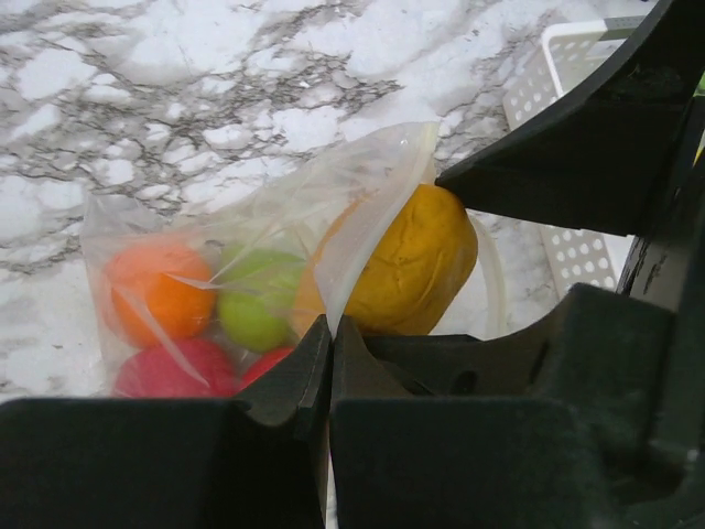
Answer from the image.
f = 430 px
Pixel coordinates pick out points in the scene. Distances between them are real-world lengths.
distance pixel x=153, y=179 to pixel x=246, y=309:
15.2 centimetres
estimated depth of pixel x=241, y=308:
27.6 centimetres
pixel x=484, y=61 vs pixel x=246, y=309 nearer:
Pixel x=246, y=309
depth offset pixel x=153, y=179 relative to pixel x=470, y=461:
31.5 centimetres
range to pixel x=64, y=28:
35.4 centimetres
